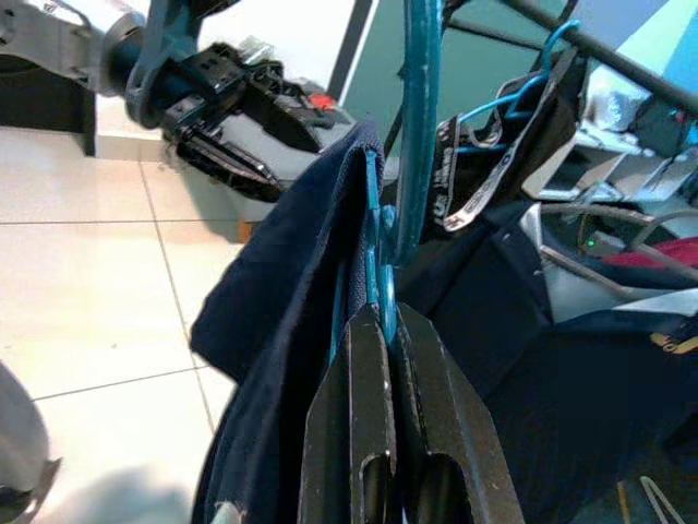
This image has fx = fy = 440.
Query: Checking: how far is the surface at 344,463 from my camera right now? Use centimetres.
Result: 6.3 centimetres
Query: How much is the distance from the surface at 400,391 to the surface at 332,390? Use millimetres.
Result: 12 millimetres
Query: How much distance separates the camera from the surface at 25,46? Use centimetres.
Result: 27.7 centimetres
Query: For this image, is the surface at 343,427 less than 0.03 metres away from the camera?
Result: No
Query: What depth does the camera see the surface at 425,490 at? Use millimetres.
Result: 64 millimetres
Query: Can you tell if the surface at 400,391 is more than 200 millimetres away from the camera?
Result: No
